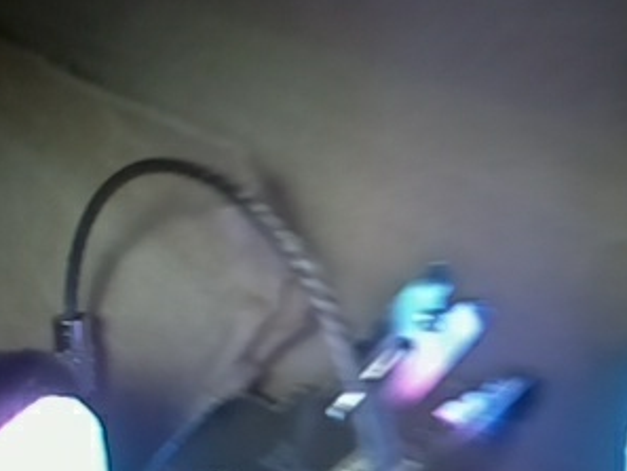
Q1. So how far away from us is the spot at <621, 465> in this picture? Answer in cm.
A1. 7.8 centimeters

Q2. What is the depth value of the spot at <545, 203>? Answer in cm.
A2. 8.0 centimeters

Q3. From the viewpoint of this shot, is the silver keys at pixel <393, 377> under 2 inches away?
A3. No

